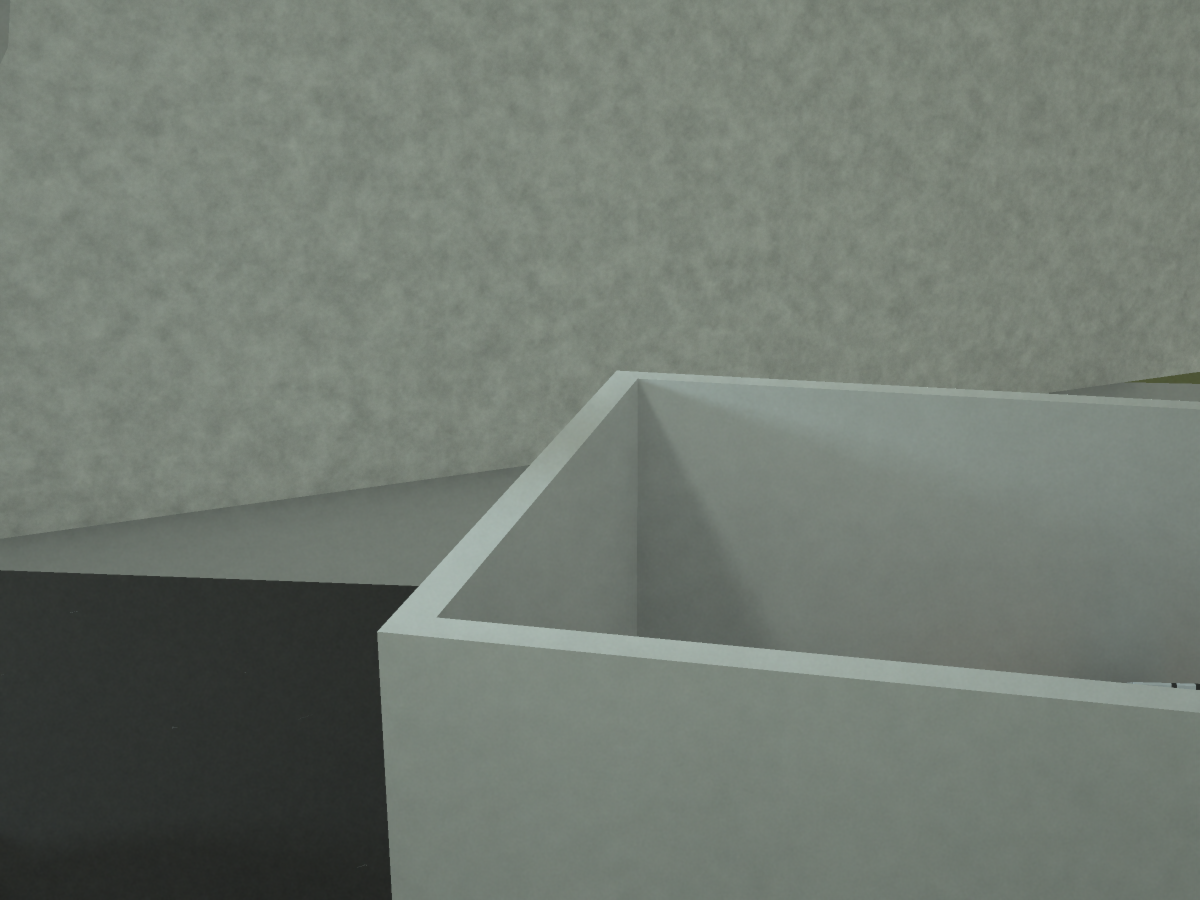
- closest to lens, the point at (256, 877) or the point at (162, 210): the point at (256, 877)
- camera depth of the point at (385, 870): 67.1 centimetres
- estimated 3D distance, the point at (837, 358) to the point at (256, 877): 408.2 centimetres
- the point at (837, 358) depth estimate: 461.3 centimetres
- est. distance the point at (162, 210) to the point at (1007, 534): 333.0 centimetres
